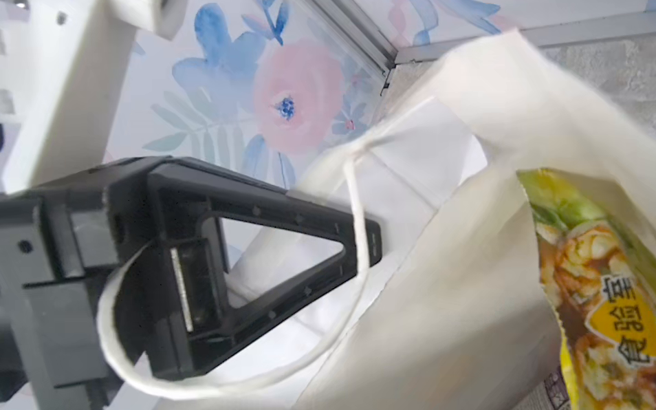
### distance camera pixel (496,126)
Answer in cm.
About 15.4 cm.

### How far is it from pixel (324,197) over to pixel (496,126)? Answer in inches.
About 2.6 in.

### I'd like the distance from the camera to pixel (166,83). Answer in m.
About 0.554 m.

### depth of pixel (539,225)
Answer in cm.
About 14.7 cm.

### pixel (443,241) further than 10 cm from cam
Yes.

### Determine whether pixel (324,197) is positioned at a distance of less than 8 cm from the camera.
No.

